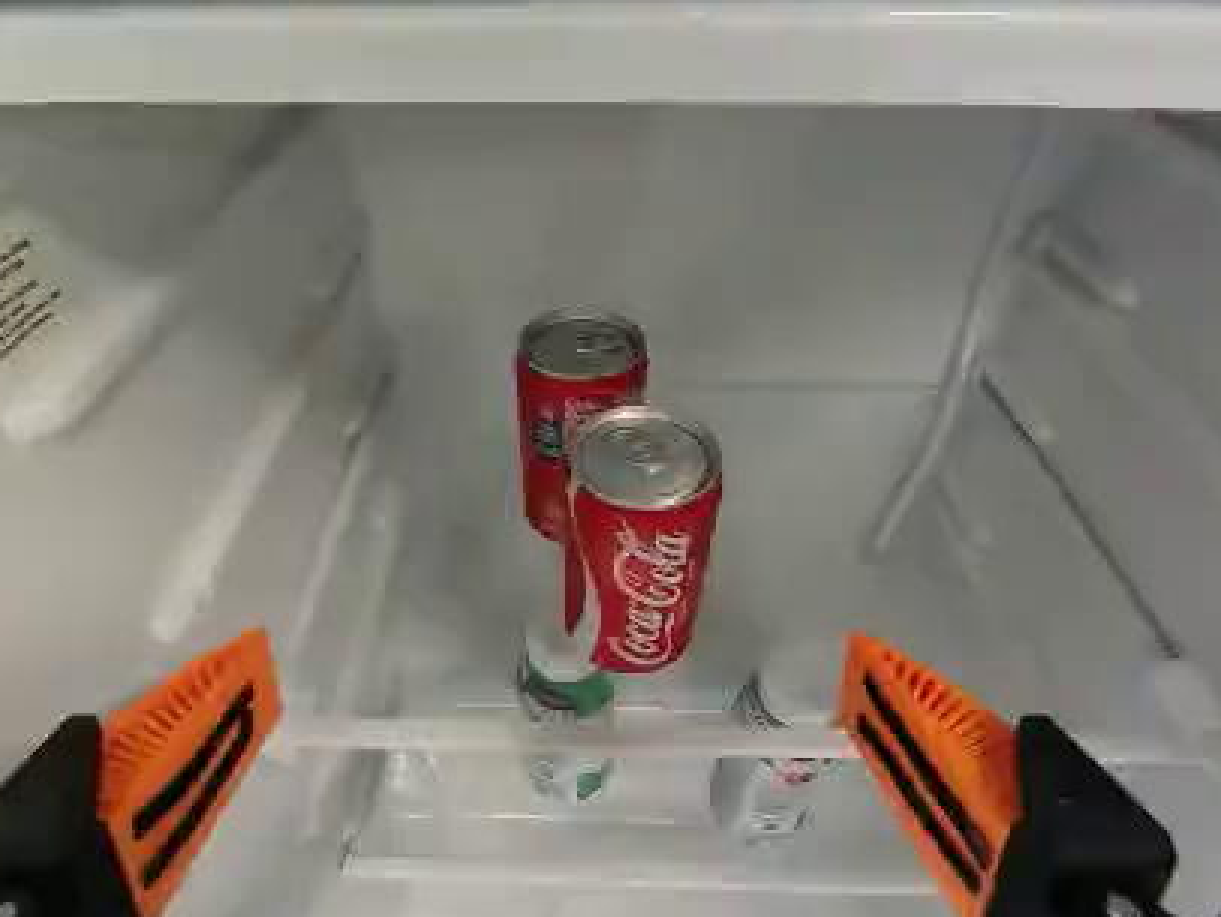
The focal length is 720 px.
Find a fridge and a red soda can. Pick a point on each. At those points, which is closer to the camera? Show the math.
Fridge: pixel (945, 130), depth ≈ 37.3 cm
Red soda can: pixel (645, 476), depth ≈ 25.0 cm
Depths: 25.0 < 37.3
Answer: red soda can
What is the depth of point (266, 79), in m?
0.131
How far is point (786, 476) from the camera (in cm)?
53.2
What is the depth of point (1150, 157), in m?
0.322
